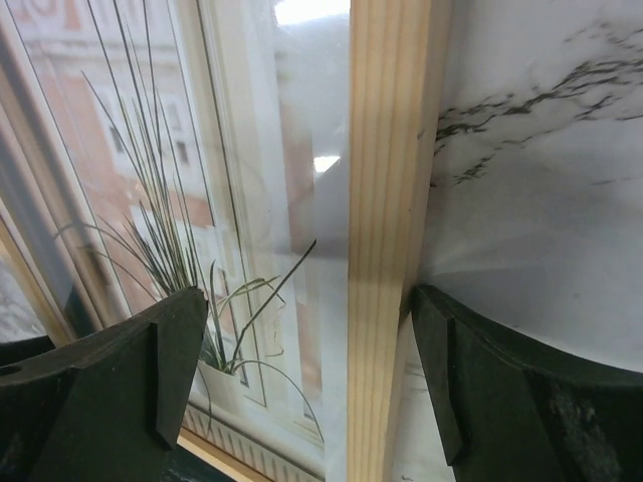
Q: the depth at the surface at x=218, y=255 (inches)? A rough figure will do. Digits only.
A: 8
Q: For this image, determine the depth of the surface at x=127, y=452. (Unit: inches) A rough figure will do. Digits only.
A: 4
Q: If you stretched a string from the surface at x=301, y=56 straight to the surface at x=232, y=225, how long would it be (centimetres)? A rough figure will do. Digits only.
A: 9
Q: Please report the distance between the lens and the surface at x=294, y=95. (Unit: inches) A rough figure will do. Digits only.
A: 5
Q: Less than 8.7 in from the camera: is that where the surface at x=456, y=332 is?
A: yes
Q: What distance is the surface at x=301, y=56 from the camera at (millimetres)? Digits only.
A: 127
